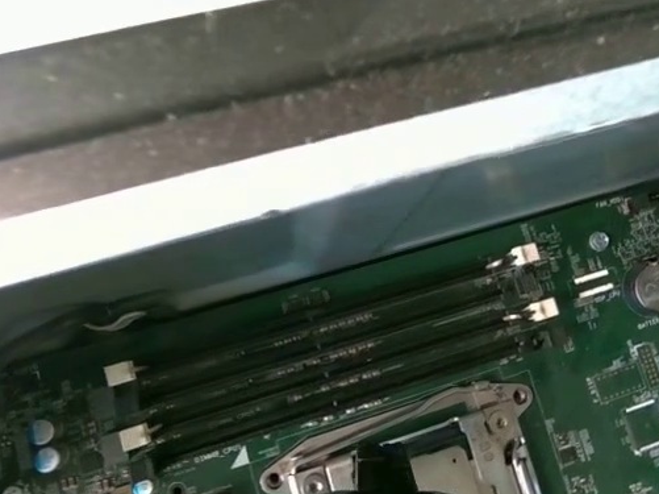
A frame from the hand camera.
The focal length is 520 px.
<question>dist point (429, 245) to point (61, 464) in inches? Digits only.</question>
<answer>5.9</answer>
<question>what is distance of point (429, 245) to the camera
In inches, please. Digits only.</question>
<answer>7.8</answer>
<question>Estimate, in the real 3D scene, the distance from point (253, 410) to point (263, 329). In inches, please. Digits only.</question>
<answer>1.1</answer>
